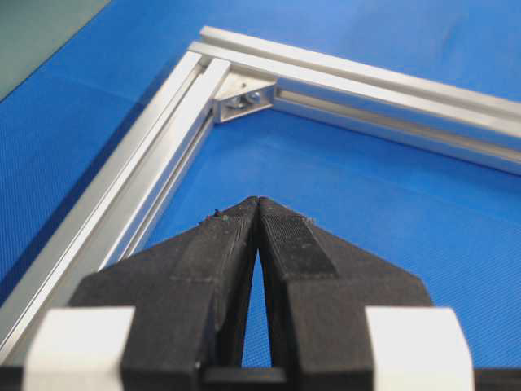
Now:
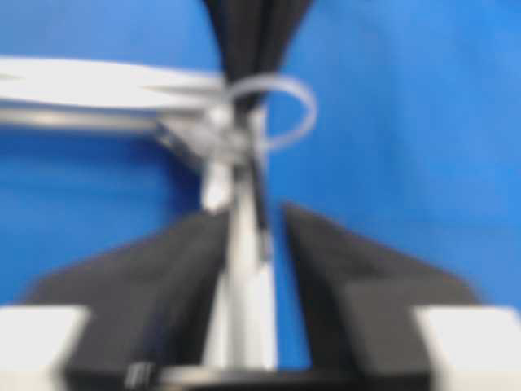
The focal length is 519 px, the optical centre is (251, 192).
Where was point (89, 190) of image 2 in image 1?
[494, 218]
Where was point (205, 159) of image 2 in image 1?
out of view
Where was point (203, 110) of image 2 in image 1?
out of view
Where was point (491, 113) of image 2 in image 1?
out of view
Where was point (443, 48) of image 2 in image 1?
out of view
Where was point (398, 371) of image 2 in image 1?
on the gripper
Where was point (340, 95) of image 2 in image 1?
out of view
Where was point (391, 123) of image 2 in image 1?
out of view
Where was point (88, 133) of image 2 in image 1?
[488, 161]
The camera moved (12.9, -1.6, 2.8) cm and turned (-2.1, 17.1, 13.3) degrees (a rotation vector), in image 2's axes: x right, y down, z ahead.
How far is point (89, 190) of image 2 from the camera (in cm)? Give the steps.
Same point in image 1: (494, 218)
Lens distortion: small
With the camera's turn undone = (494, 218) rotated by (2.1, -17.1, -13.3) degrees = (323, 163)
Disparity in x = 323 − 89 = 234 px
Pixels from centre = 323 − 251 = 72 px
Depth = (focal length × move right − pixels from centre × move ahead) ÷ disparity = (519 × 12.9 − 72 × 2.8) ÷ 234 = (6695.1 − 201.6) ÷ 234 = 6493.5 ÷ 234 = 27.8 cm
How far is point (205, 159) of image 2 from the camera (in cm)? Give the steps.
Same point in image 1: out of view, so can't triangulate
Estimated depth ≈ 27.8 cm
